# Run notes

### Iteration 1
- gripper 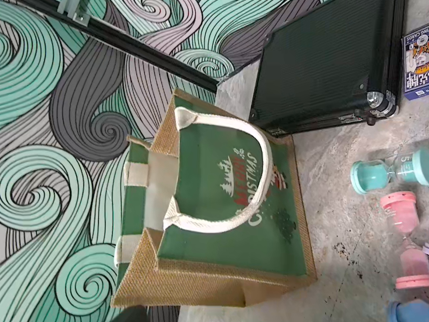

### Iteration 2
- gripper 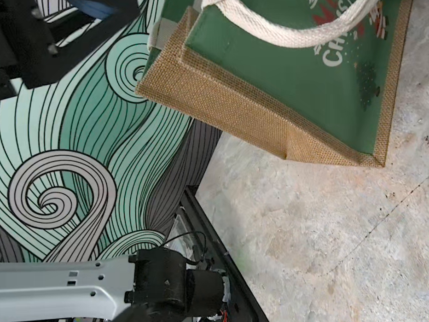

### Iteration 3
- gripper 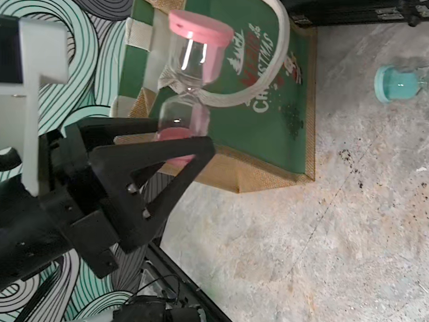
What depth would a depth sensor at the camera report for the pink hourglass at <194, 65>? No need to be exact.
About 23 centimeters.
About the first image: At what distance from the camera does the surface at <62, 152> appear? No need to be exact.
About 78 centimeters.
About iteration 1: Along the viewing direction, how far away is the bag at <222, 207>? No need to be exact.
About 42 centimeters.
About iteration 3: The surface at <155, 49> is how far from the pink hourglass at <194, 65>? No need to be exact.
About 29 centimeters.
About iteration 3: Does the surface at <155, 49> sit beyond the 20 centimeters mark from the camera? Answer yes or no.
Yes.
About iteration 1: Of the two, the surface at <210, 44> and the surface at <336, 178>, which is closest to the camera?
The surface at <336, 178>.
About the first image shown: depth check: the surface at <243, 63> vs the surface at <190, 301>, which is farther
The surface at <243, 63>.
